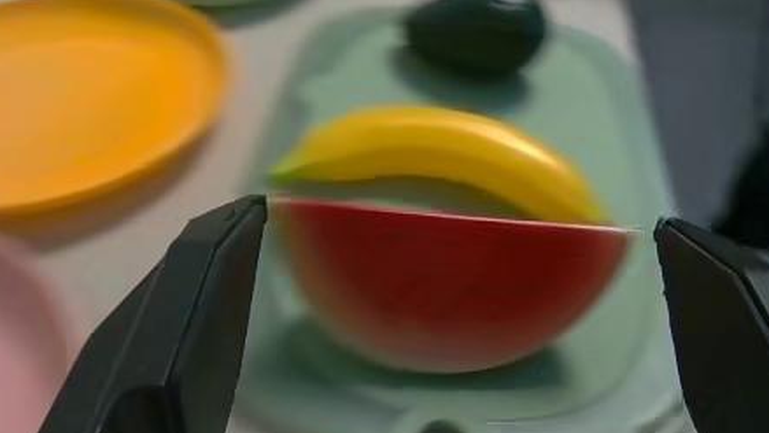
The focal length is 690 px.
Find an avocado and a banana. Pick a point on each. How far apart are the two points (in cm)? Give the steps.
Avocado: pixel (482, 30), depth ≈ 39.8 cm
Banana: pixel (386, 141), depth ≈ 34.0 cm
Gap in the image plane ≈ 8.8 cm
Depth gap = 39.8 − 34.0 = 5.8 cm
Total distance = √(gap in the image plane² + depth gap²) = √(8.8² + 5.8²) = 10.5 cm
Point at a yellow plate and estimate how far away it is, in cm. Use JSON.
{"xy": [27, 104], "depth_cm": 38.3}
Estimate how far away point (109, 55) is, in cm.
42.0
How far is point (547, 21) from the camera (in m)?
0.406
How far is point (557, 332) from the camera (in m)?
0.251
